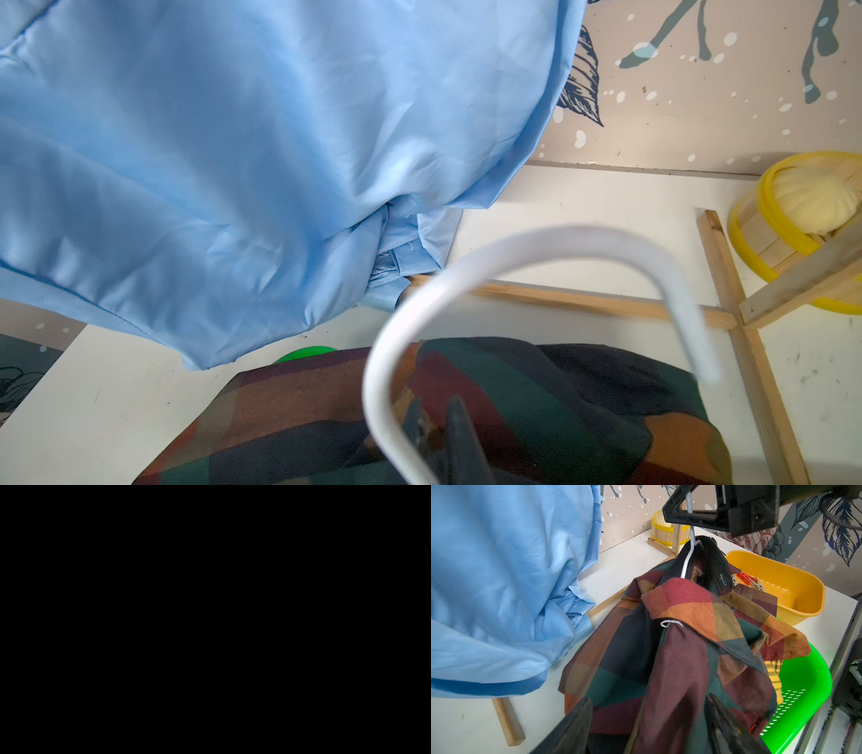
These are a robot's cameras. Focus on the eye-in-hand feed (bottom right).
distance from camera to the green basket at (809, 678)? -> 24.4 cm from the camera.
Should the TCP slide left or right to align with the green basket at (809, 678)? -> Right, judging by the image.
